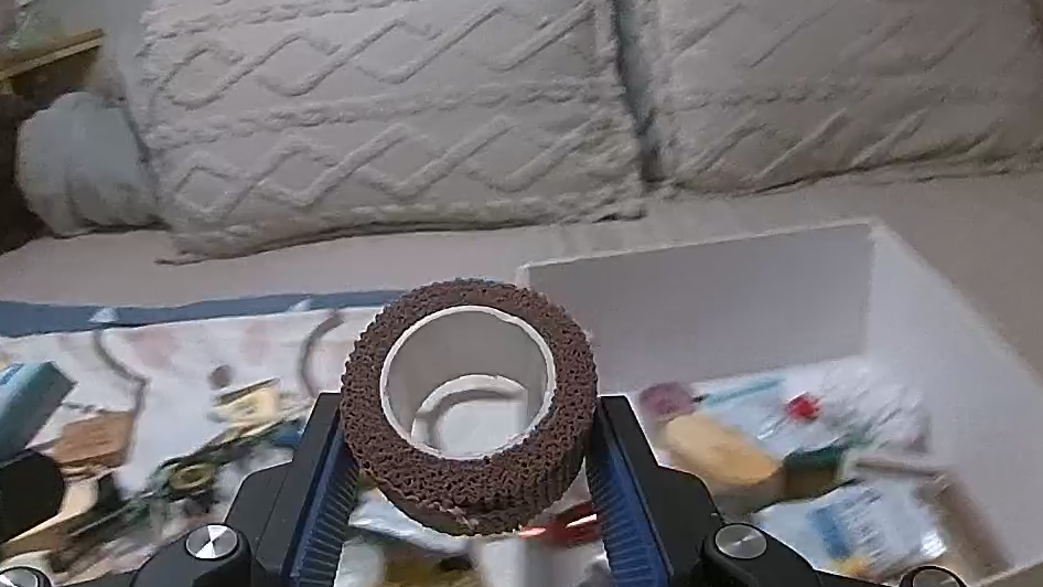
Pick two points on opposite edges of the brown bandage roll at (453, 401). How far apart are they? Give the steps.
Physical size: about 4.1 cm
Opposite edges: (344, 373), (587, 436)
Size in the image = sqrt((587 - 344)^2 + (436 - 373)^2) = 251 px
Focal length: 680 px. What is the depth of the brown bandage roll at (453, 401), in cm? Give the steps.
Depth = focal length * physical size / size in the image = 680 * 4.1 / 251 = 11.1 cm
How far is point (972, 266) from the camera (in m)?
0.563
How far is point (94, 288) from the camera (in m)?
0.828
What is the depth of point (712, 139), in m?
0.810
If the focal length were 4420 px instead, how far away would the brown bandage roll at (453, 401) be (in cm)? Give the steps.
Depth = focal length * physical size / size in the image = 4420 * 4.1 / 251 = 72.2 cm
